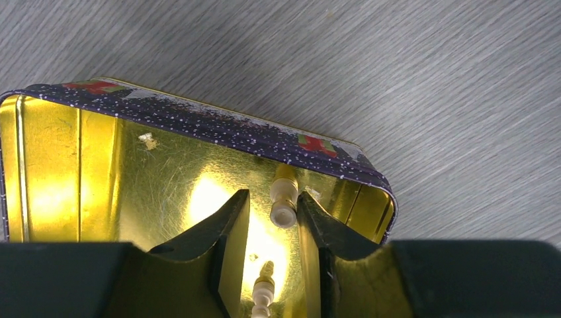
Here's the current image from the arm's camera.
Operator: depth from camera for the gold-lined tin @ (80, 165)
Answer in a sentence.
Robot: That's 0.150 m.
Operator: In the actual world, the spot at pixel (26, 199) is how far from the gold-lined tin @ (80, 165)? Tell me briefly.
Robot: Around 0.027 m, point to point.
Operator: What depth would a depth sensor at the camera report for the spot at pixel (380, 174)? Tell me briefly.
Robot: Depth: 0.120 m.
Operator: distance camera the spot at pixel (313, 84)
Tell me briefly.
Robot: Close to 0.154 m.
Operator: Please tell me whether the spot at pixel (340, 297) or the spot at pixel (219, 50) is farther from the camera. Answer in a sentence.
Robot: The spot at pixel (219, 50) lies farther out.
